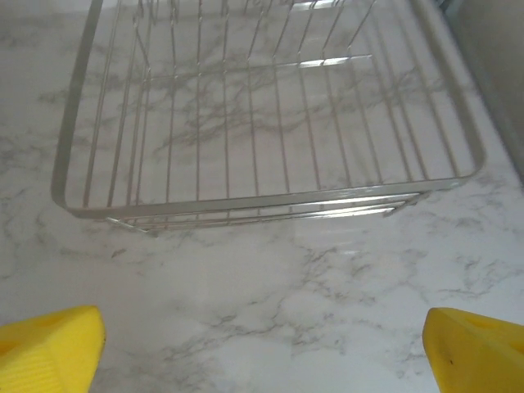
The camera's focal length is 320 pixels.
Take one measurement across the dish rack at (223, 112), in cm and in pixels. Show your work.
True size ≈ 32.4 cm
Edge pixels: (64, 115), (471, 115)
Size in the image = 471 − 64 = 407 px
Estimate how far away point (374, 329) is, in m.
0.281
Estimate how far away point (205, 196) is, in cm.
34.6
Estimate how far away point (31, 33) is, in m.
0.482
